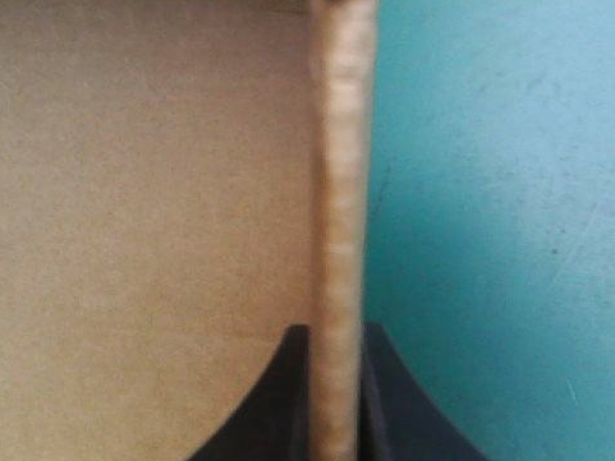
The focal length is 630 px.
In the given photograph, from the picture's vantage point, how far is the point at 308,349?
106 millimetres

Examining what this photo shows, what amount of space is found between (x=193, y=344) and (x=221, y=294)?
0.016 metres

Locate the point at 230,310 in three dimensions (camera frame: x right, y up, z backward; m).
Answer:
(-0.020, -0.021, -0.166)

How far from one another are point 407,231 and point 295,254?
135mm

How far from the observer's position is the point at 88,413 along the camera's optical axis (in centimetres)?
17.4

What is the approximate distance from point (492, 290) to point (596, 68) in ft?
0.345

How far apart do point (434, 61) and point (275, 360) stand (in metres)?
0.224

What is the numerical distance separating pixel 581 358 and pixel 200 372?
0.537 ft

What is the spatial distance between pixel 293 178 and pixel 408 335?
0.477 feet

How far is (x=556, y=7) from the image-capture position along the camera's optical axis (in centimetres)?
27.5

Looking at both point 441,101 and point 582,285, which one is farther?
point 441,101

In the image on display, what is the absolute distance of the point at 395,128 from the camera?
29.5 centimetres

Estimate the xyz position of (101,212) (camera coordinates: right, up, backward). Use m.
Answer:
(-0.053, 0.005, -0.166)

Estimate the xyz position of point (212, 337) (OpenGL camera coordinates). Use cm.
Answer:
(-2.5, -2.8, -16.8)

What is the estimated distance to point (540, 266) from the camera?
0.265 m

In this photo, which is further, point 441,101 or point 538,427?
point 441,101

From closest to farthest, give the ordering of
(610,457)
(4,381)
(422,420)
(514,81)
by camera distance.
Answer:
(422,420)
(4,381)
(610,457)
(514,81)

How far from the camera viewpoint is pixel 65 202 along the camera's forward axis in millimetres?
167

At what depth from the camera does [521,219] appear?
0.270m

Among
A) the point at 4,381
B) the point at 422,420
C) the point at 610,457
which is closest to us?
the point at 422,420

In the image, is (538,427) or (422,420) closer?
(422,420)

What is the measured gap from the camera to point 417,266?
11.18 inches

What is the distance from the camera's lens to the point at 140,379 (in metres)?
0.171
